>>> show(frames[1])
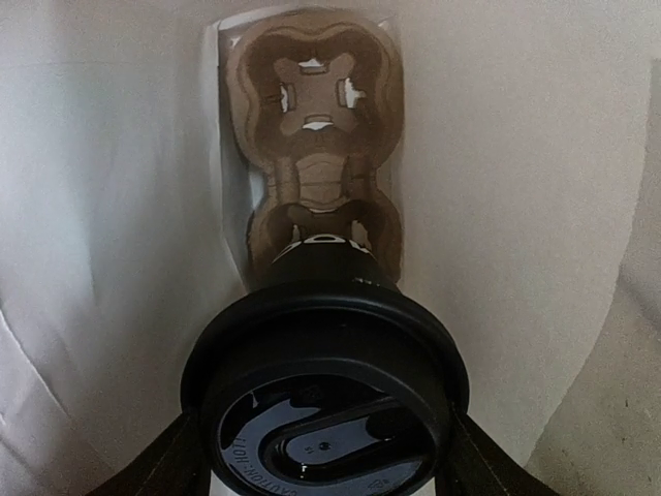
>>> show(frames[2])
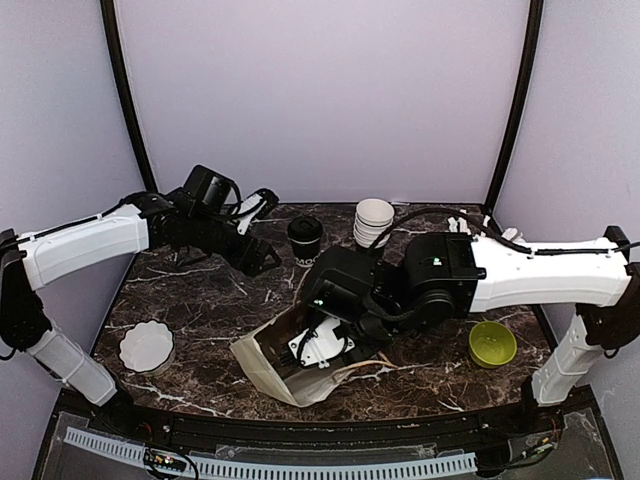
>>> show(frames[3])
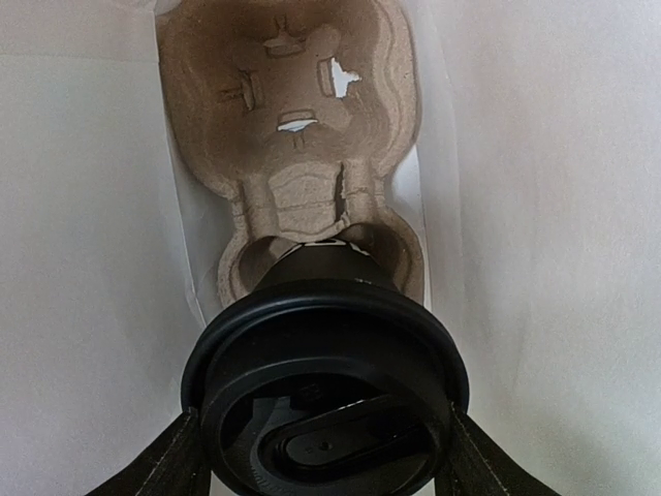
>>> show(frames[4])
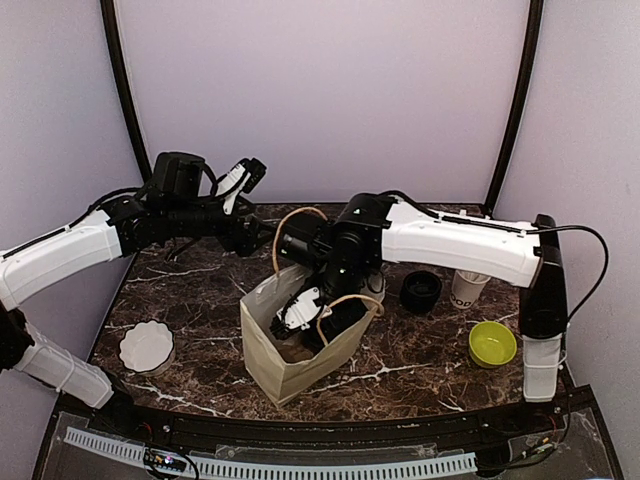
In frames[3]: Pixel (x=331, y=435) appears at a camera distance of 7.8 cm.
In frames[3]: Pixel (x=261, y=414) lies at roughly 7.6 cm from the camera.
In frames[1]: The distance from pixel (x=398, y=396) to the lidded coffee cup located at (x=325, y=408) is 1.8 cm.
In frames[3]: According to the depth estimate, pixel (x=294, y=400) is 7.5 cm from the camera.
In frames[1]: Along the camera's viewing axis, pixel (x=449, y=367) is 8.7 cm out.
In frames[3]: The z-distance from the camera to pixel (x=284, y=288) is 8.4 cm.
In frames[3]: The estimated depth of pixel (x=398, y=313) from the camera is 8.2 cm.
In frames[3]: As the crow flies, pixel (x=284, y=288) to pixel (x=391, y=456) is 5.0 cm.
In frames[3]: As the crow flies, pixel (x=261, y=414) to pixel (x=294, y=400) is 0.9 cm.
